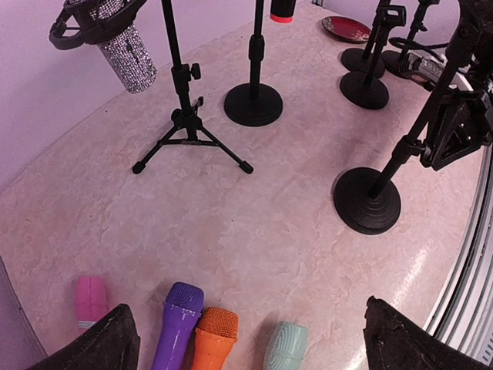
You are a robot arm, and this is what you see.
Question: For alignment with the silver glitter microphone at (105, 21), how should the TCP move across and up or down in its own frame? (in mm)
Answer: left 103 millimeters / up 126 millimeters

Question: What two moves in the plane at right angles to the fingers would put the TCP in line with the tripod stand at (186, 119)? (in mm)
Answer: left 88 millimeters / up 6 millimeters

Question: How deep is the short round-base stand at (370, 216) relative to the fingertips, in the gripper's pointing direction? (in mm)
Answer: 249 millimeters

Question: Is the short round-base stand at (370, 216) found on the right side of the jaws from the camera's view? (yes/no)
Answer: yes

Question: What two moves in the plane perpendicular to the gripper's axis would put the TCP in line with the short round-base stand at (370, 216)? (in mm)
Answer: right 181 millimeters / down 115 millimeters

